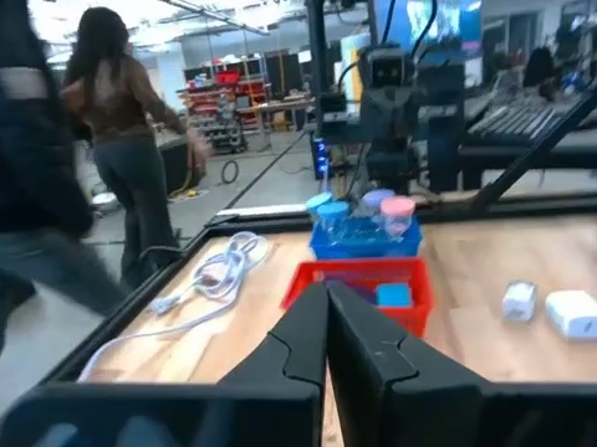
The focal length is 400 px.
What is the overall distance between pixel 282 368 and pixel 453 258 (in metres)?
0.571

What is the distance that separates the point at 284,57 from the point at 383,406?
525.5 centimetres

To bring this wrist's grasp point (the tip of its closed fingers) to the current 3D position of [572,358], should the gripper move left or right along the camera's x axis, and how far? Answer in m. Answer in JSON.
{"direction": "right", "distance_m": 0.243}

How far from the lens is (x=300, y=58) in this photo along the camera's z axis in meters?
4.917

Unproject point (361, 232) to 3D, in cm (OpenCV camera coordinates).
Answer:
(8.8, 1.3, 57.1)

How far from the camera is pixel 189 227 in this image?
334.5 centimetres

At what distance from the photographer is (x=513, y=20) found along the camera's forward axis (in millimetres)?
4017

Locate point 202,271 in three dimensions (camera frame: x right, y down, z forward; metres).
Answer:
(-0.148, 0.074, 0.615)

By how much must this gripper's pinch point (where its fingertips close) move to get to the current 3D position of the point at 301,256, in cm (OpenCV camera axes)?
(-0.3, 3.3, 54.4)

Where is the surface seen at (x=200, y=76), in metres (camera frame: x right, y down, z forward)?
(-1.194, -1.799, 4.899)

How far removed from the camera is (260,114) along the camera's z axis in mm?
5090

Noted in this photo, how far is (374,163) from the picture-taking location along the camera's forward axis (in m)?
0.692

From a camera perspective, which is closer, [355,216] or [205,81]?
[355,216]

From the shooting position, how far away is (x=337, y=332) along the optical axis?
8.4cm

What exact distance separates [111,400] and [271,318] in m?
0.471

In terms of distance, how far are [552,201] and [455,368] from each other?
2.477 feet

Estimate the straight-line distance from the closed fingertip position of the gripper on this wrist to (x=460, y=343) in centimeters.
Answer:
35.2

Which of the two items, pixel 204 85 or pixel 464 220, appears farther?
pixel 204 85

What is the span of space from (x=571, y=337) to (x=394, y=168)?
376mm

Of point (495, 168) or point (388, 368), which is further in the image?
point (495, 168)

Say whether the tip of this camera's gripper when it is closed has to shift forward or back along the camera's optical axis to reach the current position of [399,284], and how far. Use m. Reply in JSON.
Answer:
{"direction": "forward", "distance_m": 0.360}

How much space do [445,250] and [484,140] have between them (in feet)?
1.490

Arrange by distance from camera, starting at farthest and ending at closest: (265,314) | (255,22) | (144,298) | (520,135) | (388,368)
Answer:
(255,22)
(520,135)
(144,298)
(265,314)
(388,368)

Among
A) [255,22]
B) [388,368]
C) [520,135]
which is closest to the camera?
[388,368]

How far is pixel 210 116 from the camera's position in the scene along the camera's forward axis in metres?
5.039

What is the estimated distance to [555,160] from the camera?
881mm

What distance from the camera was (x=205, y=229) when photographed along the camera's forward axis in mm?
791
